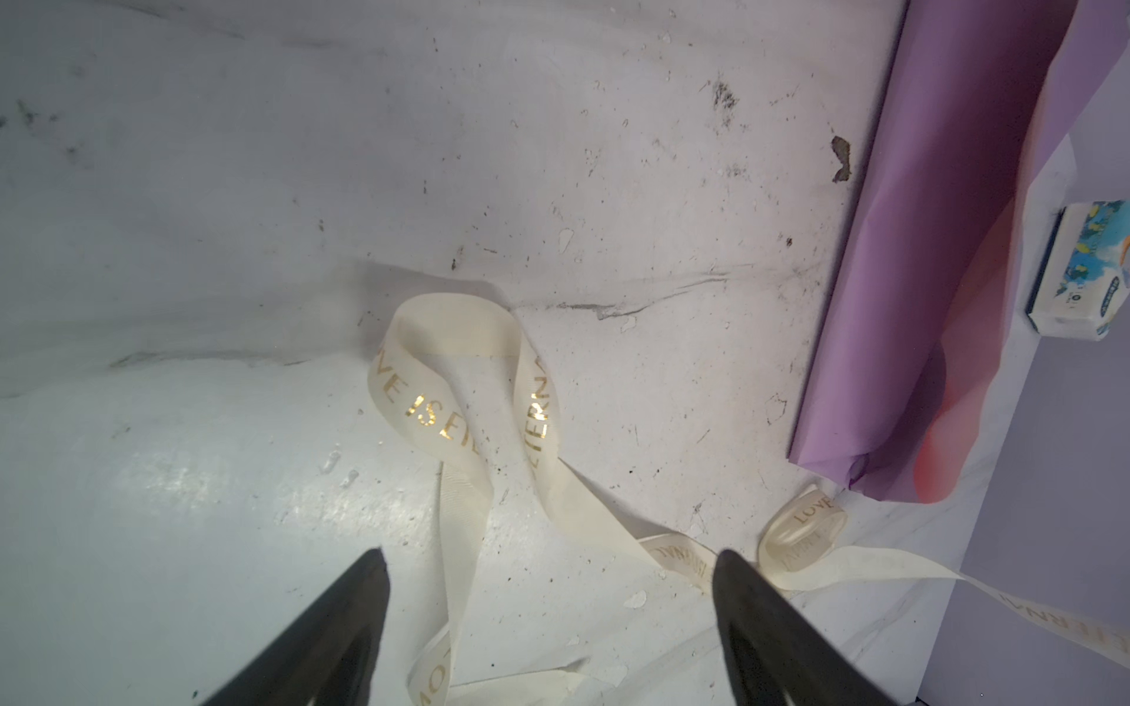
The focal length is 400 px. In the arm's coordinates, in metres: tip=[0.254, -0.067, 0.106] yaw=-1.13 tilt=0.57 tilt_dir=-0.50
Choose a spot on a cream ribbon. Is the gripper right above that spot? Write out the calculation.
Cream ribbon: at (425, 406)
Going straight down, the gripper lands at: (454, 445)
Offset right in the picture ≈ -0.011 m
Offset up in the picture ≈ 0.019 m
Picture right, in the arm's axes = (cos(yaw), sin(yaw)) = (cos(-1.13), sin(-1.13)) = (0.427, -0.904)
Picture up, in the arm's axes = (-sin(yaw), cos(yaw)) = (0.904, 0.427)
Move = offset right × picture right + offset up × picture up = -0.011 × (0.427, -0.904) + 0.019 × (0.904, 0.427) = (0.012, 0.018) m
Goal = tip + move = (0.254, -0.067) + (0.012, 0.018) = (0.266, -0.049) m
Distance to move = √(0.012² + 0.018²) = 0.022 m
Lined up (within 0.02 m)? 0.022 ≥ 0.02, so no
